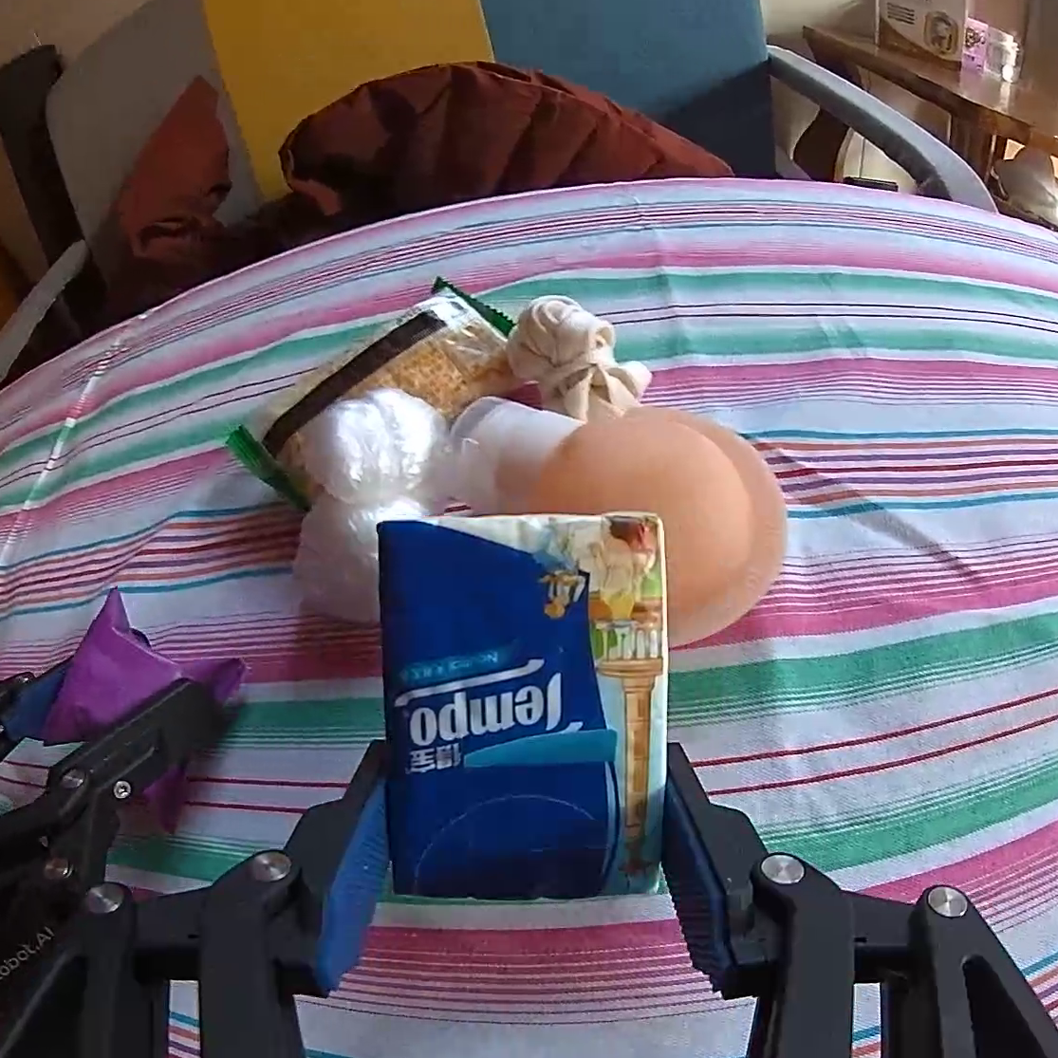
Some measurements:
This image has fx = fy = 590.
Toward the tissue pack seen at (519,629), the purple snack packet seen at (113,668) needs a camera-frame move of 12.0 centimetres right, 1.5 centimetres up and 3.9 centimetres back.
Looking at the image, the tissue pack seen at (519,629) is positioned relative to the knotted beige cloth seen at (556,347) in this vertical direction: down.
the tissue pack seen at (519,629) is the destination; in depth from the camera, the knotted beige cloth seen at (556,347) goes closer
